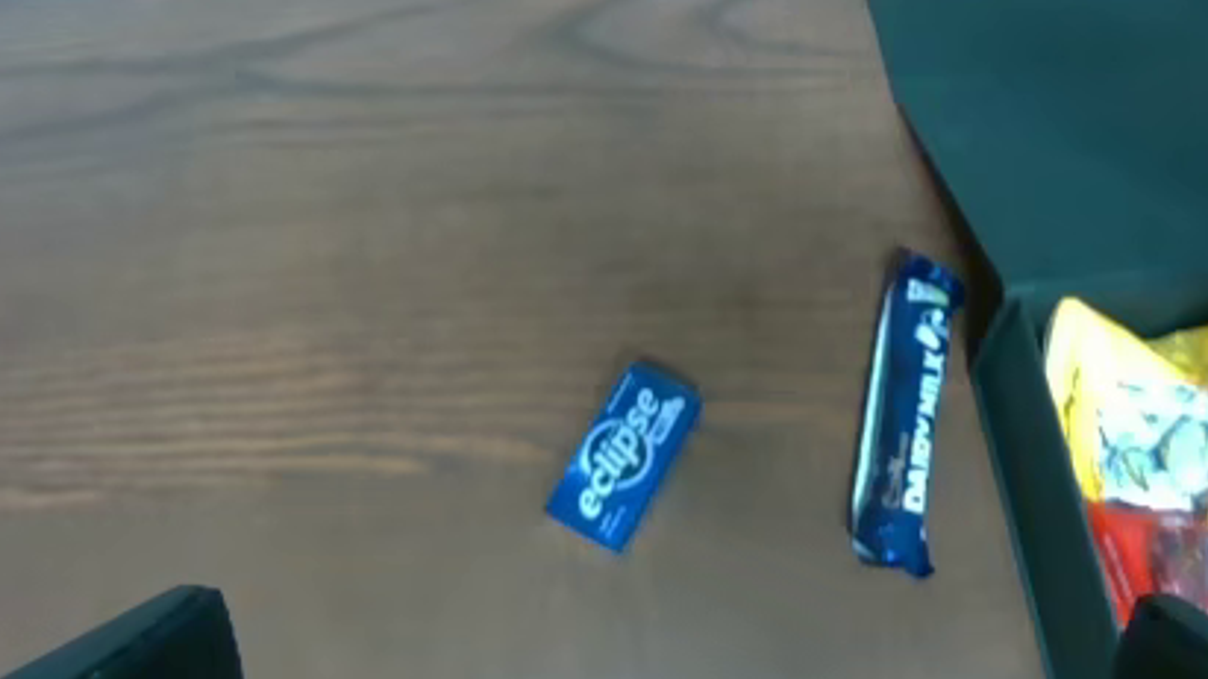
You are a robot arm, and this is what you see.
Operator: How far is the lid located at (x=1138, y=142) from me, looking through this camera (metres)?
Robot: roughly 0.453 m
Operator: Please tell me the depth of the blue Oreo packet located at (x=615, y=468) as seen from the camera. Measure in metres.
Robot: roughly 0.419 m
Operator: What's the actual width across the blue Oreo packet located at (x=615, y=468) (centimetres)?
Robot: roughly 3.8 cm
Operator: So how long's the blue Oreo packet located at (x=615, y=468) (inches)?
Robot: roughly 3.1 in
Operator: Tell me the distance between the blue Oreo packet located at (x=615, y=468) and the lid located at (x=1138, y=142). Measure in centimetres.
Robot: roughly 29.1 cm
